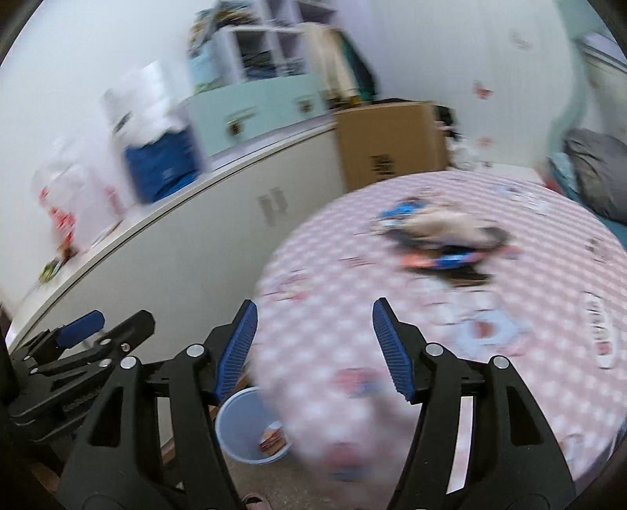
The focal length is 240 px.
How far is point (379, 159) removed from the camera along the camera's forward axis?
1.043 meters

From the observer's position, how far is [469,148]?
3.886 feet

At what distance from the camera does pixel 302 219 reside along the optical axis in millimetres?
1031

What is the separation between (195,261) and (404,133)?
36.89 inches

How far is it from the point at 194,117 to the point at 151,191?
289mm

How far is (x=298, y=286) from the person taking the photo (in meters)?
0.274

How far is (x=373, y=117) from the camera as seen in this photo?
3.078 feet

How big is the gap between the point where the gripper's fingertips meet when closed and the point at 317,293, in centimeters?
12.9

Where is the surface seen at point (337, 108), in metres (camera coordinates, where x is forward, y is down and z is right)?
(1.227, -0.758, 0.126)

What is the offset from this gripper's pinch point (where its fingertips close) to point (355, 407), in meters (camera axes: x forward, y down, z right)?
(0.015, 0.083, 0.028)

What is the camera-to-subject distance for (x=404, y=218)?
1.004 ft

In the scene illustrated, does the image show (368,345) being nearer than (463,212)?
Yes

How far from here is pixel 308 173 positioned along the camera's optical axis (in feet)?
3.329

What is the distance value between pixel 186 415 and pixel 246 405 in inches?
29.33

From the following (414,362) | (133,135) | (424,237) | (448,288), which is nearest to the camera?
(414,362)

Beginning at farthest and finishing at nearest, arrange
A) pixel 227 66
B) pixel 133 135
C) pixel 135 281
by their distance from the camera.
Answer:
pixel 227 66
pixel 133 135
pixel 135 281

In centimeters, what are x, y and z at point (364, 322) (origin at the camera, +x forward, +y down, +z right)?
(21.0, 7.3, 4.5)

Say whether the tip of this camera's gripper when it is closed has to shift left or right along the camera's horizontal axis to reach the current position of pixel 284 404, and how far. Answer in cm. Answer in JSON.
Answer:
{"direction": "left", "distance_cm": 2.5}

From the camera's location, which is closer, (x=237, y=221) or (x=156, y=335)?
(x=156, y=335)

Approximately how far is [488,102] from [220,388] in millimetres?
1748

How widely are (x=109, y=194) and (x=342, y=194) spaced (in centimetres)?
107.8

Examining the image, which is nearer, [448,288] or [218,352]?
[218,352]

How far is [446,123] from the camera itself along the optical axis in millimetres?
1182

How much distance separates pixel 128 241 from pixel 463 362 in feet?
2.259

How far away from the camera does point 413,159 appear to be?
95.7 cm

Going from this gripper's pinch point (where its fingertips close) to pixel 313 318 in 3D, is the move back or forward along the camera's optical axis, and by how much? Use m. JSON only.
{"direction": "forward", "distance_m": 0.100}

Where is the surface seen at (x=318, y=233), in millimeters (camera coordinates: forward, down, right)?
(365, -14, 5)
